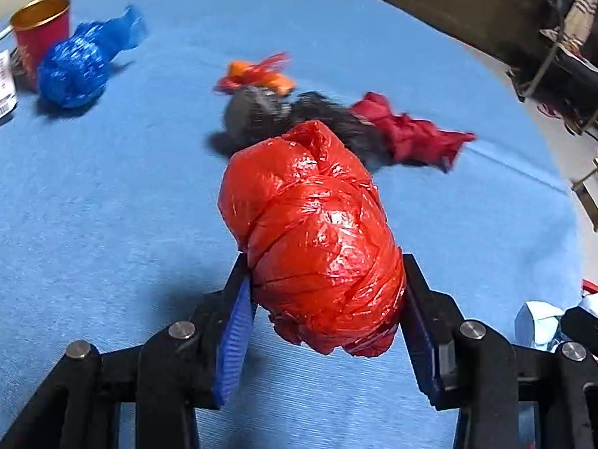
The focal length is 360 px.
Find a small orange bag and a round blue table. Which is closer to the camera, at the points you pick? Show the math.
Small orange bag: pixel (260, 73), depth ≈ 32.6 cm
Round blue table: pixel (92, 210), depth ≈ 21.9 cm
Compare the depths: 21.9 < 32.6
Closer to the camera: round blue table
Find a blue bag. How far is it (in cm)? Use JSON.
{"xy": [77, 64], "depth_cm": 24.1}
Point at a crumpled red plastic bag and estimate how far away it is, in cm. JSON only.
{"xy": [317, 238], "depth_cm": 9.3}
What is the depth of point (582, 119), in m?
2.025
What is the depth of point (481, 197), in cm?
32.8
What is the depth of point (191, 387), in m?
0.058
